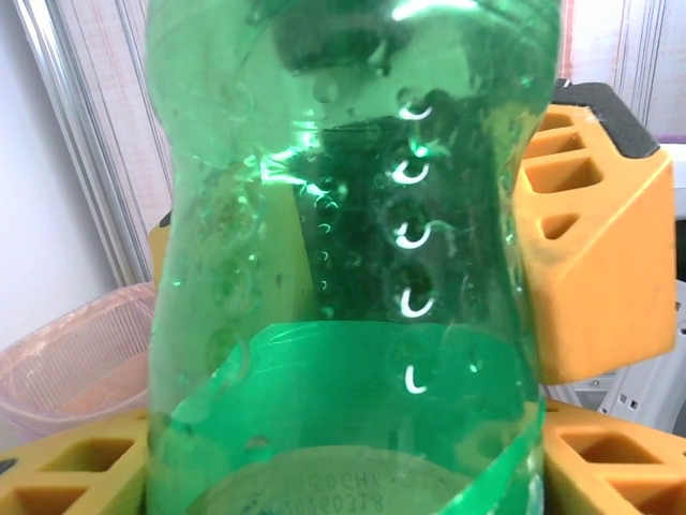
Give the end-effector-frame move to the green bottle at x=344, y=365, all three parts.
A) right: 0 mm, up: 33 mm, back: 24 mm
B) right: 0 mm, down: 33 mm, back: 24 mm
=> A
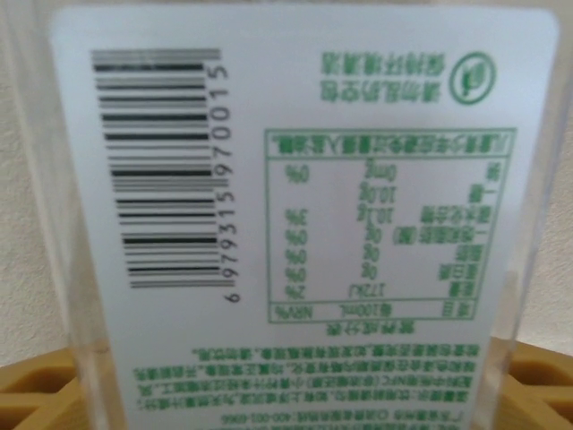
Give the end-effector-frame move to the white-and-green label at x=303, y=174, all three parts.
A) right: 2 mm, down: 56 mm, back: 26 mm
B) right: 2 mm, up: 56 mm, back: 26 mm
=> B
